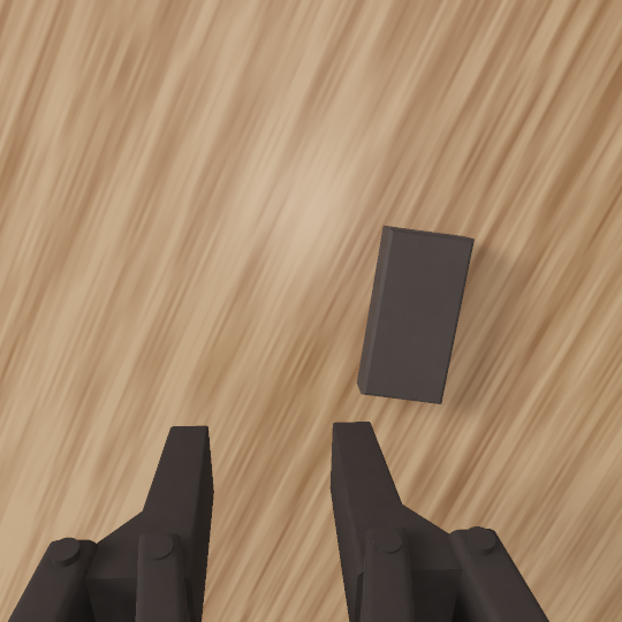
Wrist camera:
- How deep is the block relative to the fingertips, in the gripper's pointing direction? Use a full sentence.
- Depth-wise, along the approach, the block lies in front of the fingers by 1.6 inches.
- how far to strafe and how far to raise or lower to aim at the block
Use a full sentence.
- Relative to where the gripper currently aims, the block lies 1.6 inches to the right and 0.5 inches up.
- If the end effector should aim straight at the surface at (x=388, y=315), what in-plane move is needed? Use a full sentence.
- The planar move that aligns the end effector with the surface at (x=388, y=315) is 1.3 inches to the right and 0.5 inches up.
